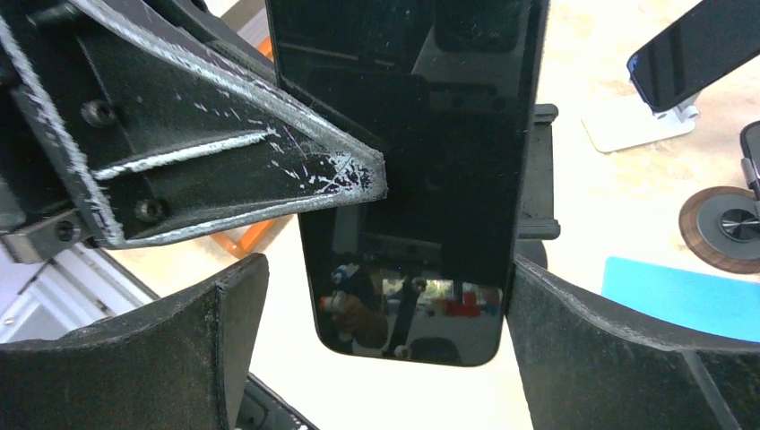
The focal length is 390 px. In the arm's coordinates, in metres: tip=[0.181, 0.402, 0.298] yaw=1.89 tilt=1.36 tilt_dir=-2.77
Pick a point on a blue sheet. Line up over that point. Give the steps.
Blue sheet: at (708, 304)
Spot straight below the gripper: (383, 261)
Offset right in the image ≈ 0.254 m
Offset up in the image ≈ 0.039 m (as if seen from straight overhead; perspective puts the point's pixel below the landing spot)
Image right, in the arm's axes = (cos(yaw), sin(yaw)) = (cos(1.89), sin(1.89)) = (-0.314, 0.949)
Image up, in the arm's axes = (-sin(yaw), cos(yaw)) = (-0.949, -0.314)
Move = offset right * image right + offset up * image up = 0.254 * (-0.314, 0.949) + 0.039 * (-0.949, -0.314) = (-0.117, 0.229) m
New position = tip + move = (0.181, 0.402) + (-0.117, 0.229) = (0.064, 0.631) m
Length of the move = sqrt((-0.117)^2 + 0.229^2) = 0.257 m
Lined up already (within 0.02 m)? 0.257 >= 0.02, so no
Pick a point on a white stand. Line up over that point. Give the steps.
White stand: at (621, 123)
Spot straight below the gripper: (383, 261)
Offset right in the image ≈ 0.225 m
Offset up in the image ≈ 0.252 m
Image right, in the arm's axes = (cos(yaw), sin(yaw)) = (cos(1.89), sin(1.89)) = (-0.314, 0.949)
Image up, in the arm's axes = (-sin(yaw), cos(yaw)) = (-0.949, -0.314)
Move = offset right * image right + offset up * image up = 0.225 * (-0.314, 0.949) + 0.252 * (-0.949, -0.314) = (-0.310, 0.134) m
New position = tip + move = (0.181, 0.402) + (-0.310, 0.134) = (-0.129, 0.536) m
Length of the move = sqrt((-0.310)^2 + 0.134^2) = 0.338 m
Lined up already (within 0.02 m)? 0.338 >= 0.02, so no
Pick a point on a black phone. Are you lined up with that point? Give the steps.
Black phone: at (708, 42)
Spot straight below the gripper: (383, 261)
Offset right in the image ≈ 0.268 m
Offset up in the image ≈ 0.253 m
Image right, in the arm's axes = (cos(yaw), sin(yaw)) = (cos(1.89), sin(1.89)) = (-0.314, 0.949)
Image up, in the arm's axes = (-sin(yaw), cos(yaw)) = (-0.949, -0.314)
Move = offset right * image right + offset up * image up = 0.268 * (-0.314, 0.949) + 0.253 * (-0.949, -0.314) = (-0.324, 0.175) m
New position = tip + move = (0.181, 0.402) + (-0.324, 0.175) = (-0.143, 0.577) m
Length of the move = sqrt((-0.324)^2 + 0.175^2) = 0.368 m
Lined up (within 0.02 m)? 0.368 >= 0.02, so no
